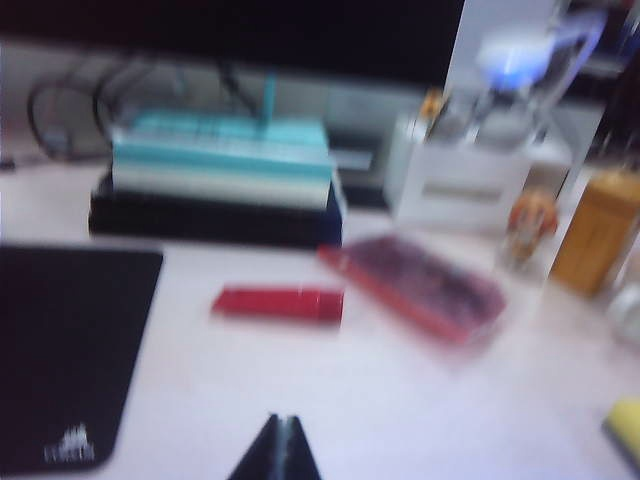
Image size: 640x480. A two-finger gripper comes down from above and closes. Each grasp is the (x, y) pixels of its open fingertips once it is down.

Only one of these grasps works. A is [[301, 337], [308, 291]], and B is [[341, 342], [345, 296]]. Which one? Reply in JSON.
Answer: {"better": "A", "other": "off_balance"}

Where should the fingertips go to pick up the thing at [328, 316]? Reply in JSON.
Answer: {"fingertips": [[255, 332], [262, 283]]}

